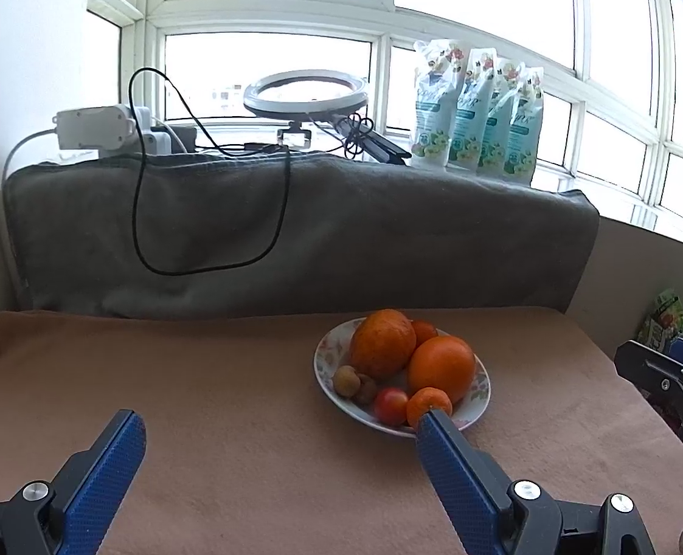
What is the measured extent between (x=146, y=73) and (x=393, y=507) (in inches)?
45.44

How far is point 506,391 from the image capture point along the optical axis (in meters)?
0.38

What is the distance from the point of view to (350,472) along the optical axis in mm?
271

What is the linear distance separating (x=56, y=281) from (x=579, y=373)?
685 mm

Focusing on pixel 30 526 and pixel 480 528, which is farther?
pixel 480 528

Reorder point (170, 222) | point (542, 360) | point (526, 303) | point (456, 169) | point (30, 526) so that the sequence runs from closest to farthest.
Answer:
point (30, 526) < point (170, 222) < point (542, 360) < point (526, 303) < point (456, 169)

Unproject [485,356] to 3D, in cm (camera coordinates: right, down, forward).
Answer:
(18.1, 9.3, 43.3)

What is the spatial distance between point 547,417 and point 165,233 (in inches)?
17.91

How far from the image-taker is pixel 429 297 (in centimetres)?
48.3

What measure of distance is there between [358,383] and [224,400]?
12.6 cm

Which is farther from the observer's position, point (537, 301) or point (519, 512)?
point (537, 301)

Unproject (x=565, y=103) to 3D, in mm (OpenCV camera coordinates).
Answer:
(962, -736, 1235)

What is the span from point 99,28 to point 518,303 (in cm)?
108.6

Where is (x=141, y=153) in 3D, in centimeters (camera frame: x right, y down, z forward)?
(-20.4, -13.6, 33.7)

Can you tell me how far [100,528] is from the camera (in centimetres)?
5.9

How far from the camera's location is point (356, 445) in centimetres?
29.7

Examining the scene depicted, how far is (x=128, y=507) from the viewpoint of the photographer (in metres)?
0.20

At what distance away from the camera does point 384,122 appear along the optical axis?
1139 millimetres

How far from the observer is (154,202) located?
0.34m

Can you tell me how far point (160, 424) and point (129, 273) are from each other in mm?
186

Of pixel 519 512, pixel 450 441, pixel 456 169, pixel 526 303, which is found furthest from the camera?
pixel 456 169

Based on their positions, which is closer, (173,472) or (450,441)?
(450,441)

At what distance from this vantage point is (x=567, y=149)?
1.32 metres
